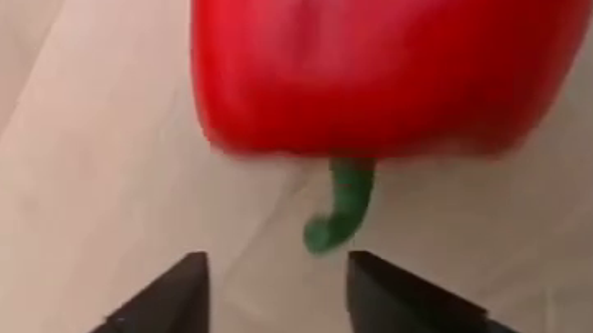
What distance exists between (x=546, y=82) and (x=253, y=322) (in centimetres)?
11.7

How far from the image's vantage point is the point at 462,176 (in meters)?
0.16

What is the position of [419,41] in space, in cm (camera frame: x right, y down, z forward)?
(1.8, -1.8, 8.2)

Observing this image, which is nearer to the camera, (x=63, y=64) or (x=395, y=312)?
(x=395, y=312)

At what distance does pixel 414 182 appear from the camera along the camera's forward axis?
0.16m

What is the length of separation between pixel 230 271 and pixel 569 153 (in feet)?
0.34

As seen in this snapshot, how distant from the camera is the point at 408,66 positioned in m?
0.08

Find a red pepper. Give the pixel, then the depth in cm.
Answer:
(396, 13), 8.1 cm

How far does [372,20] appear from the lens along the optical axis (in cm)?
8.2

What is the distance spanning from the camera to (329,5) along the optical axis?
82mm

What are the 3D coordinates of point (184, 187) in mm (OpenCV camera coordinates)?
(-36, 7, 168)

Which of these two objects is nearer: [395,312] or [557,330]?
[395,312]

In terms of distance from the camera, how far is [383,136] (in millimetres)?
90

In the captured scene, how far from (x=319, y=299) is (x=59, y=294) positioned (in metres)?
0.09

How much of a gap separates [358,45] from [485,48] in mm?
19

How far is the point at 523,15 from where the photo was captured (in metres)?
0.08

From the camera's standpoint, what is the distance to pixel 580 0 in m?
0.09

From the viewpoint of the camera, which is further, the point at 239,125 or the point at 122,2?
the point at 122,2
